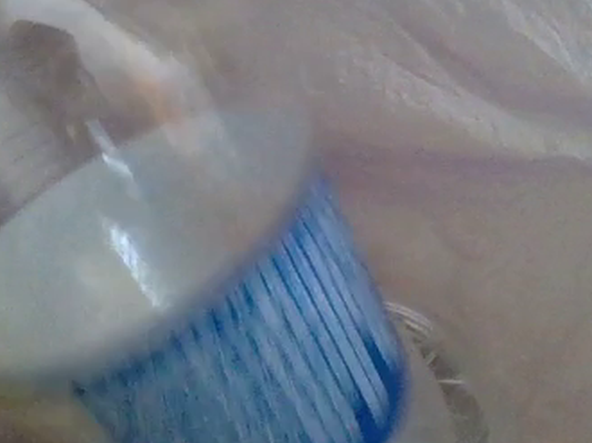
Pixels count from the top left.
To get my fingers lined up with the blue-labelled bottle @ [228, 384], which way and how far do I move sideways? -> Left by 0.3 in.
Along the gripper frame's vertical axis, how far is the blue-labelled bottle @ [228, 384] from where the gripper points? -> Up by 0.2 in.
